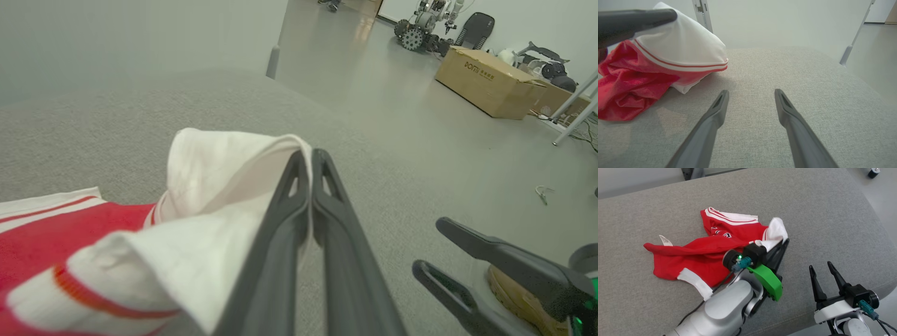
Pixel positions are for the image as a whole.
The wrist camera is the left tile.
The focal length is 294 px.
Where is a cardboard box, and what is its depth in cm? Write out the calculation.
Location: (487, 82)
Endpoints: (443, 60), (532, 107)
Apparent size = √((532 - 443)² + (107 - 60)²) = 101 px
Physical size ≈ 74.3 cm
Distance from the camera = focal length × physical size / apparent size = 294 × 74.3 / 101 = 216.3 cm
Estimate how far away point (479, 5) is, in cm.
319.1
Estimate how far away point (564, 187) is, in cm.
158.3
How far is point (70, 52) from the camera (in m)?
0.578
